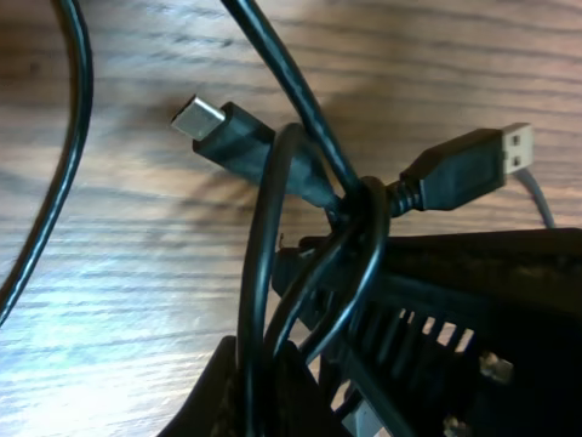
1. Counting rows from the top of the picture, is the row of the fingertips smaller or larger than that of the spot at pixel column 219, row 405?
Smaller
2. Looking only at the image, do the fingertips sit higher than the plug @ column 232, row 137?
No
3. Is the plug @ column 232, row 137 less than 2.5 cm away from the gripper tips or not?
No
